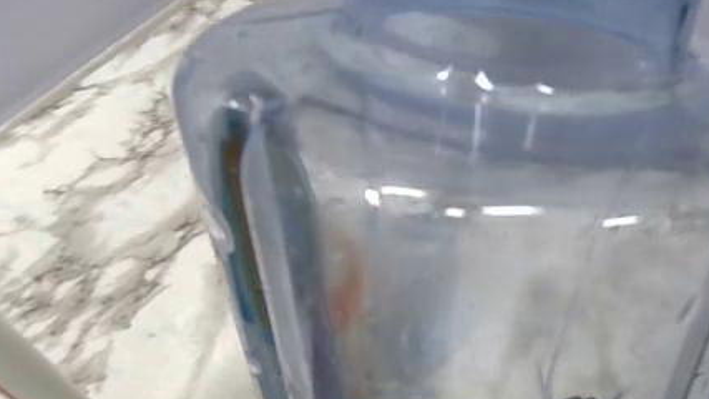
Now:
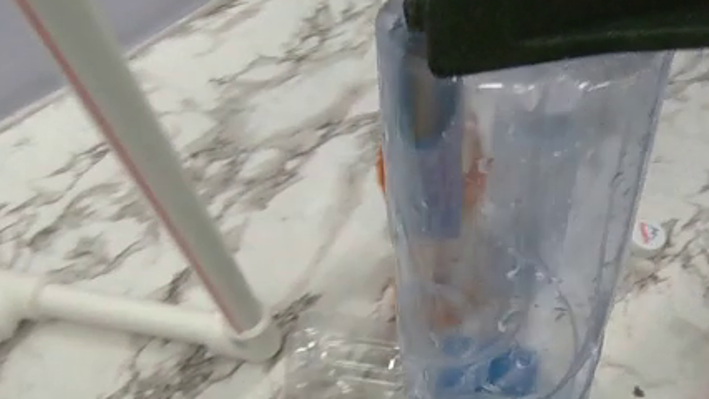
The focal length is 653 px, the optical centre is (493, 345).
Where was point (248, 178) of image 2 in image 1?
[104, 296]
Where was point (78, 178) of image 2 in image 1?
out of view
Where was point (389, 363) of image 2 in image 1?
out of view
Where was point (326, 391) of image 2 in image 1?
out of view
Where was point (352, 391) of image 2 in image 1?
out of view
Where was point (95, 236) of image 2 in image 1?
out of view
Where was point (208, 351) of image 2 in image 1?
out of view
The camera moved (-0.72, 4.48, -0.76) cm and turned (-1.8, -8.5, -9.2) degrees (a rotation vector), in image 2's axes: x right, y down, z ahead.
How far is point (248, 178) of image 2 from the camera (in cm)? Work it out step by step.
Same point in image 1: (104, 296)
Lens distortion: small
Corrected for the turn = (104, 296) rotated by (1.8, 8.5, 9.2) degrees = (237, 229)
Disparity in y = 229 - 178 = 51 px
Pixels from centre = 229 - 345 = -116 px
Depth = (focal length * move down - pixels from centre * move ahead) / disparity = (653 * 4.48 - (-116) * (-0.76)) / 51 = (2925.44 - 88.16) / 51 = 2837.28 / 51 = 55.6 cm
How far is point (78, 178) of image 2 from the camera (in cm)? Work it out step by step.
Same point in image 1: out of view, so can't triangulate
Estimated depth ≈ 54.8 cm
